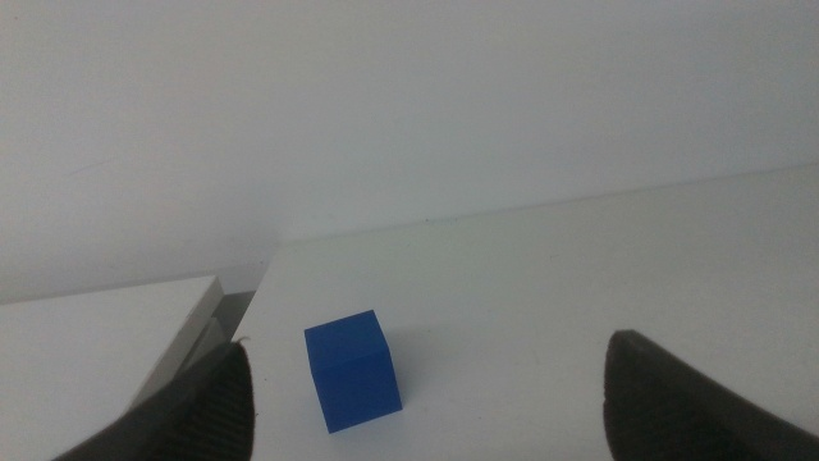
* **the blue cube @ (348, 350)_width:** 5 cm
